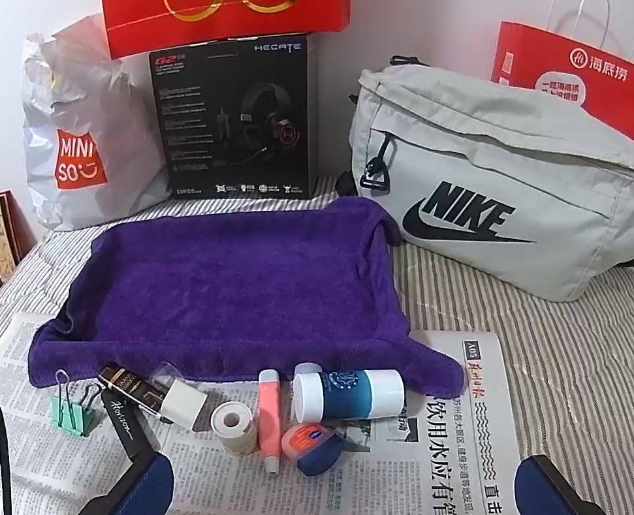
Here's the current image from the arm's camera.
sensor-to-striped bed located at 598,367 distance: 31 cm
sensor-to-purple towel located at 232,294 distance: 40 cm
sensor-to-orange-topped blue pot located at 313,446 distance: 25 cm
sensor-to-spot at pixel 175,400 distance: 27 cm
sensor-to-coral-pink tube located at 269,418 distance: 28 cm
sensor-to-white plug adapter located at 183,402 distance: 27 cm
the spot at pixel 253,374 z distance from camera: 31 cm
the spot at pixel 181,500 depth: 23 cm
